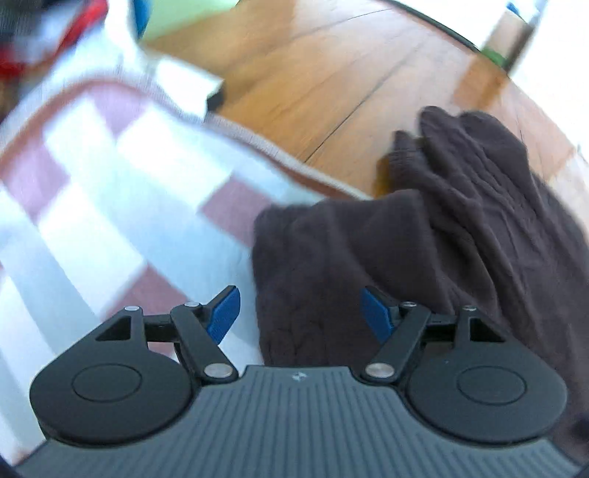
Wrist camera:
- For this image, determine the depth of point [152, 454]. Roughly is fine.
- approx. 3 centimeters
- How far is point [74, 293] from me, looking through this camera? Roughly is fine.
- approx. 17 centimeters
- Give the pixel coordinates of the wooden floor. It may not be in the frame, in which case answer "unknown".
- [331, 81]
